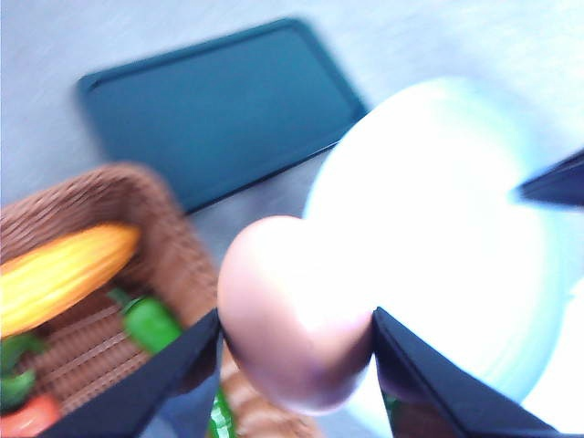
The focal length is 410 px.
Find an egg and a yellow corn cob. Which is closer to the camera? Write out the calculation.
Egg: at (297, 321), depth ≈ 9.5 cm
Yellow corn cob: at (51, 277), depth ≈ 27.7 cm
Comparison: 9.5 < 27.7
Closer to the camera: egg
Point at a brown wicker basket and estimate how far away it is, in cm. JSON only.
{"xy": [89, 355], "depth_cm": 30.4}
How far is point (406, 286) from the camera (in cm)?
24.4
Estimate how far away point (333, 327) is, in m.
0.098
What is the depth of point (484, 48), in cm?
58.3
